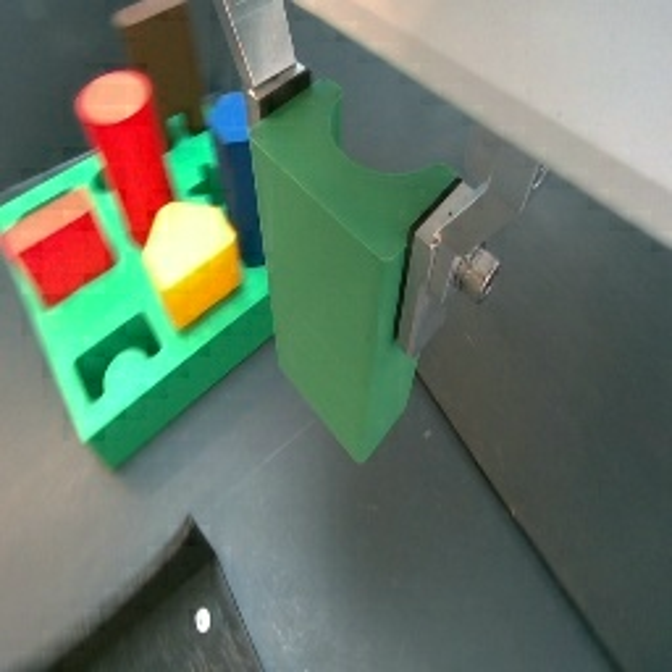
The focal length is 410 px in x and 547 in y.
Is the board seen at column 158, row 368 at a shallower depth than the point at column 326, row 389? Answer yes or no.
no
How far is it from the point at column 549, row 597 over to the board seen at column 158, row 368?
32.9 centimetres
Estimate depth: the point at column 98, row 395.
35.4 centimetres
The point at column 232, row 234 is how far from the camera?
31.9 centimetres
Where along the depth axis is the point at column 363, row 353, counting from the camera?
13.9 centimetres
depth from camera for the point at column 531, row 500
31.7 centimetres
